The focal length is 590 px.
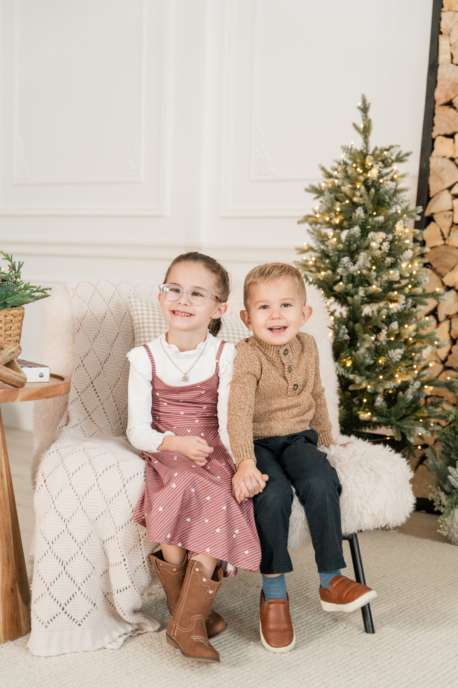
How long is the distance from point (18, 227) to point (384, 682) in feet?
11.2

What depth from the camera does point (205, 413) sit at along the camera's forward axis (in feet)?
5.85

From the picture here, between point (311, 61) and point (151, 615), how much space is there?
269cm

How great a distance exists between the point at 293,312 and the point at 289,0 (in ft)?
7.17

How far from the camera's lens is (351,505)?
1583mm

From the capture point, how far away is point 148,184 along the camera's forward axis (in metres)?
3.43

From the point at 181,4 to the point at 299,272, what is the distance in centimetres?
223

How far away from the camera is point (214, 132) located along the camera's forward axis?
3.39 m

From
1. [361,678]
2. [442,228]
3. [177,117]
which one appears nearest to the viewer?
[361,678]

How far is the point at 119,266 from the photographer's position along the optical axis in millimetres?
3553

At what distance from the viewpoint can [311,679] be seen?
1.46 meters

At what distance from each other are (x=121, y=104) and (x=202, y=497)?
2747mm

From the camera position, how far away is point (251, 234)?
3.29 metres

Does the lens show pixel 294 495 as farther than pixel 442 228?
No

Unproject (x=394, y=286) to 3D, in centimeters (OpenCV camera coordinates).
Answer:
(66, -23, 234)

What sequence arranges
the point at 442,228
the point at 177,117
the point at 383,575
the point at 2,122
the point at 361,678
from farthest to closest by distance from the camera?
1. the point at 2,122
2. the point at 177,117
3. the point at 442,228
4. the point at 383,575
5. the point at 361,678

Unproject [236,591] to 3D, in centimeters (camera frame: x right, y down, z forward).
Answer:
(3, 81, 193)

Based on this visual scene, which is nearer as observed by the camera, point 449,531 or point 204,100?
point 449,531

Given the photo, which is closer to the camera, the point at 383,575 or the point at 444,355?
the point at 383,575

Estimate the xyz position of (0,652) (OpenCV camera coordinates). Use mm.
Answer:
(-586, 788, 1507)

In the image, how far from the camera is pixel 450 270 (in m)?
2.66

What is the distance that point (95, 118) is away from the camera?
3.57m

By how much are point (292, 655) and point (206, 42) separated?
3106 mm
